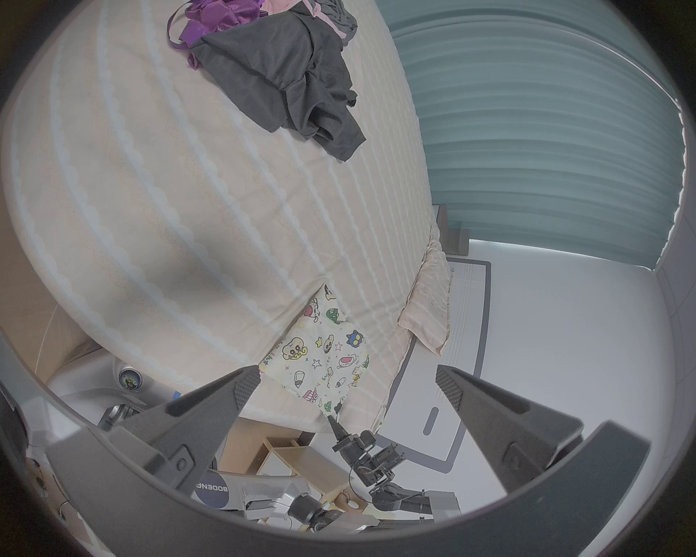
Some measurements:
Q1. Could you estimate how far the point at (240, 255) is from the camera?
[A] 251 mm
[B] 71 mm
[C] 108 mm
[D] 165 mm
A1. A

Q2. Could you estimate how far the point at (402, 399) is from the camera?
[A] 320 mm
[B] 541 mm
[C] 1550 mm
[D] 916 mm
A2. D

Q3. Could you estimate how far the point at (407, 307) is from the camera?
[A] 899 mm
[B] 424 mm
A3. A

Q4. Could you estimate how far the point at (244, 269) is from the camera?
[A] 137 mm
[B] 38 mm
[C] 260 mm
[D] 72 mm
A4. C

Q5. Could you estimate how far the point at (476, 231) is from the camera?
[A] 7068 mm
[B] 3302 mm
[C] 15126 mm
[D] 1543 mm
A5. D

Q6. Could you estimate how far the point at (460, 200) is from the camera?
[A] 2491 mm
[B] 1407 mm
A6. B

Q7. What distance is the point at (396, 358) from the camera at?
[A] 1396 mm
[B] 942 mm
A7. B

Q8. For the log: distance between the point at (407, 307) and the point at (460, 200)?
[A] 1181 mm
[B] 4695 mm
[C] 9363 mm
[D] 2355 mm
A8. A

